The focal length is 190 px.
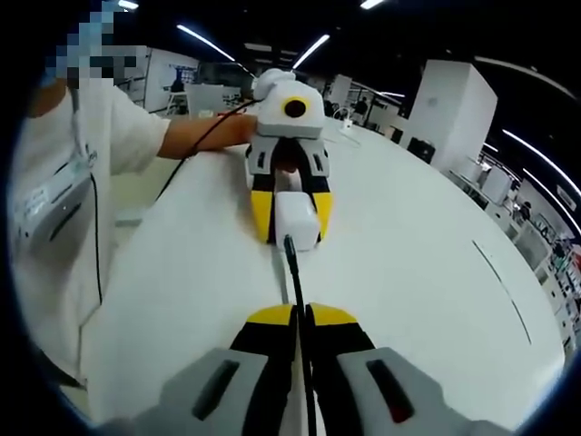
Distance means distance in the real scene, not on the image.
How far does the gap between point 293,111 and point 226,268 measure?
0.164 m

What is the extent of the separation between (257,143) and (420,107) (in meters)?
3.592

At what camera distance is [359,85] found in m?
4.709

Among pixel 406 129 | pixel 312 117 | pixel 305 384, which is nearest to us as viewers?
pixel 305 384

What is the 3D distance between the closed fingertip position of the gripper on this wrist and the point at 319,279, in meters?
0.030

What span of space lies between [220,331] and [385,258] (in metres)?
0.177

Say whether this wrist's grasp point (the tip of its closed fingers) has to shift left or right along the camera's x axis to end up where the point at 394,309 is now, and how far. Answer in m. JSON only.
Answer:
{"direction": "right", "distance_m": 0.072}

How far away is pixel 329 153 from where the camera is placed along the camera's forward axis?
49.1cm

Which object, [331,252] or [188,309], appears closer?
[188,309]

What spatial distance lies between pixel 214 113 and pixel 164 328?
5.022 feet

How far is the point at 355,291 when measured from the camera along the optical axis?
154 millimetres

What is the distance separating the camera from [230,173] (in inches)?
10.52

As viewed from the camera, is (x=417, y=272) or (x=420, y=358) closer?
(x=420, y=358)

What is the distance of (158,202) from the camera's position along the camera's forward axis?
0.179 metres

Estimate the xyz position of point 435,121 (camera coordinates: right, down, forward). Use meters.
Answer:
(2.086, -1.558, 2.138)

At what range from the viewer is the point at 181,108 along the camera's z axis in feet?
13.265

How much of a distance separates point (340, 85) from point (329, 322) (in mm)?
6532

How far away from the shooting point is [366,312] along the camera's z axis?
5.44 inches

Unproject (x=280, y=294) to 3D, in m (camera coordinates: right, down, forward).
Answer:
(-0.015, 0.055, 0.136)

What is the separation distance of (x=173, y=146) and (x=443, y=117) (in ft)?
10.619

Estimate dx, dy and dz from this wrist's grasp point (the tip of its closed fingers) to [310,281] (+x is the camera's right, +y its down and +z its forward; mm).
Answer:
(-3, -6, 25)

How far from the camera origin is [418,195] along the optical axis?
41.5 centimetres

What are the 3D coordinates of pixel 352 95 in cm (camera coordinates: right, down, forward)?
(162.5, -395.9, 496.0)

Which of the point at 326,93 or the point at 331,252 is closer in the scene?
the point at 331,252

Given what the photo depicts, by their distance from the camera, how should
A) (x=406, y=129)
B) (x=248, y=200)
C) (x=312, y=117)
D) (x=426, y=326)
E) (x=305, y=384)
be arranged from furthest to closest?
(x=406, y=129)
(x=248, y=200)
(x=312, y=117)
(x=426, y=326)
(x=305, y=384)

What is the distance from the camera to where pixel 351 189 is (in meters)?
0.324

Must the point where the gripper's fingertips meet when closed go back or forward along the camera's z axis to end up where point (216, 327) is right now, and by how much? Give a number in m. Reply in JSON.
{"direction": "back", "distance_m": 0.026}
